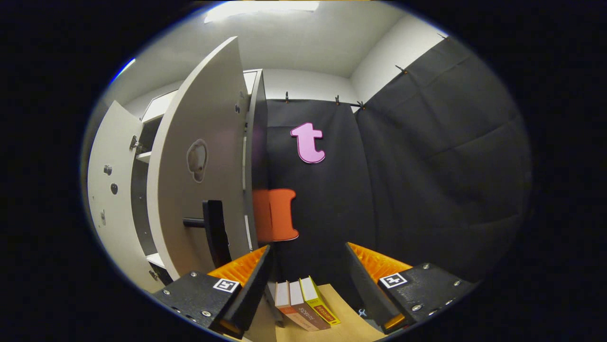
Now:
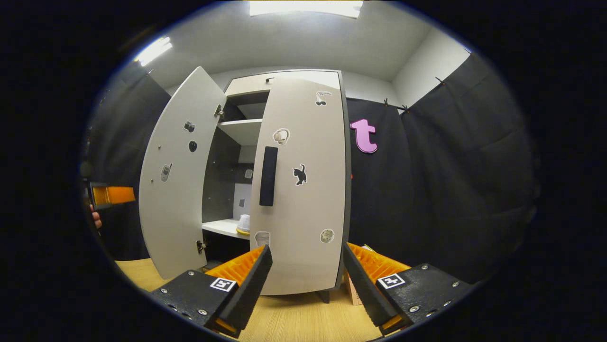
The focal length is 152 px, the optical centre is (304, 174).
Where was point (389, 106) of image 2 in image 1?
[341, 104]
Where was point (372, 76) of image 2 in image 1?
[329, 73]
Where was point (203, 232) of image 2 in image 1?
[149, 263]
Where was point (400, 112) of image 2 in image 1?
[354, 110]
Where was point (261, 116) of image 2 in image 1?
hidden
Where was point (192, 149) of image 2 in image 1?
[114, 191]
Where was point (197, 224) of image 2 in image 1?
[142, 258]
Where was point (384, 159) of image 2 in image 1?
[334, 168]
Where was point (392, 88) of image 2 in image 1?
[350, 84]
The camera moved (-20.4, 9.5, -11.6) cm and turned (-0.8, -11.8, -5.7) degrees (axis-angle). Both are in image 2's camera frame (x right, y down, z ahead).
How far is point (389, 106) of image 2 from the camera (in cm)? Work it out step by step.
Same point in image 1: (341, 104)
Lens distortion: too large to triangulate
Depth: about 111.5 cm
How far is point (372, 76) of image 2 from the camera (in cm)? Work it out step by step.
Same point in image 1: (329, 73)
Lens distortion: too large to triangulate
Depth: about 193.6 cm
